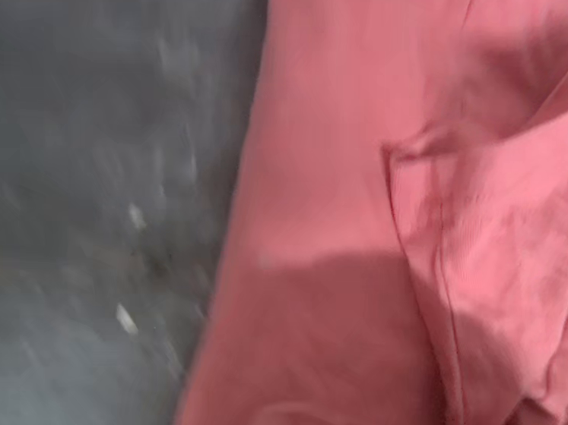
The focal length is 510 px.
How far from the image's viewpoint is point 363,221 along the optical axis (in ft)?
0.523

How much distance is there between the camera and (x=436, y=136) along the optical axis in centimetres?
16.3

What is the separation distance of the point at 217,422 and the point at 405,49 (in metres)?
0.117

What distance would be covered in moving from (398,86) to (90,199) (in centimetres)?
8.8

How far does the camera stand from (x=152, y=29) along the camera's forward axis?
0.151m

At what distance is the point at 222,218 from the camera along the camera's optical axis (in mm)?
155

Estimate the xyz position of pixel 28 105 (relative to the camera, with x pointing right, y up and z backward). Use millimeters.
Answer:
(-52, 21, -142)

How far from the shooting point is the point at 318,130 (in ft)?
0.510

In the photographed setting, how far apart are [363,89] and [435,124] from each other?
0.086ft

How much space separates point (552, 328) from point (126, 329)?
135 mm

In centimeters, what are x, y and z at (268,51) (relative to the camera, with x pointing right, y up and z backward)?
(-0.2, 4.1, -15.5)

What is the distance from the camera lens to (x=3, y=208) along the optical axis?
5.50 inches

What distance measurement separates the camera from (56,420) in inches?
5.53

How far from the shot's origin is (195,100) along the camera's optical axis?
154 mm

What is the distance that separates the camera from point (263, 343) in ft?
0.498

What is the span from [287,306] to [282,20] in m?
0.075

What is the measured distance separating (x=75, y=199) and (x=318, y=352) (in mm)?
71

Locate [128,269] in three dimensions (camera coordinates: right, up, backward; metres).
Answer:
(-0.035, -0.014, -0.147)
